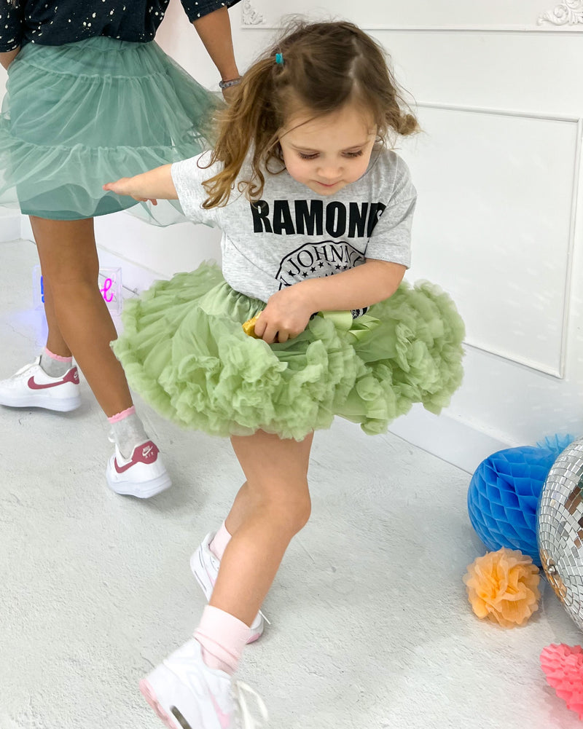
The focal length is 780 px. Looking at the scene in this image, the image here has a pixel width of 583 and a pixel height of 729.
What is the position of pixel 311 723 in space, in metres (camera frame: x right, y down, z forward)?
(0.03, 0.50, 1.10)

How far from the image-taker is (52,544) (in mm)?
1432

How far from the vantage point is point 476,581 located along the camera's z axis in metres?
1.29

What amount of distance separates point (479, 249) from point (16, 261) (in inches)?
72.9

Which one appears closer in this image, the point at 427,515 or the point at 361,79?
the point at 361,79

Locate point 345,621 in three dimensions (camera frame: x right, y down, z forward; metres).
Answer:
(0.09, 0.42, 1.28)

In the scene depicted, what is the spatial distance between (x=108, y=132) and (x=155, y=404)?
1.86 feet

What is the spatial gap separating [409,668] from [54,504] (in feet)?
2.49

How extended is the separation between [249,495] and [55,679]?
15.4 inches

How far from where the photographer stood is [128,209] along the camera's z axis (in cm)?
147

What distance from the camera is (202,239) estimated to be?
86.8 inches

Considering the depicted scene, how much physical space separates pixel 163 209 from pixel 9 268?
4.92 feet

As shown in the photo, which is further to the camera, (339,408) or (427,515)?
(427,515)

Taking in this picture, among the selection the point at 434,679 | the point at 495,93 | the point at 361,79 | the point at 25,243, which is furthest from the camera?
the point at 25,243

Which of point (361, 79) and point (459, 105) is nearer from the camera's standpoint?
point (361, 79)

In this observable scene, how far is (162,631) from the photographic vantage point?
4.09 ft

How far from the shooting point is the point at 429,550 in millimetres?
1438

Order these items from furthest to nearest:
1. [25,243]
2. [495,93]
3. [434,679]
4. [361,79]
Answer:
[25,243], [495,93], [434,679], [361,79]

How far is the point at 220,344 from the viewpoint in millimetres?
1017

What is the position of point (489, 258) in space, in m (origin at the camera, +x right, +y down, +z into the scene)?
(0.38, -0.21, 1.52)

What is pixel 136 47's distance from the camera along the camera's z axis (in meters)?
1.42

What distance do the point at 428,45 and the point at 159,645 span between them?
3.82 ft

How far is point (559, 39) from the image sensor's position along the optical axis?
1.29 meters
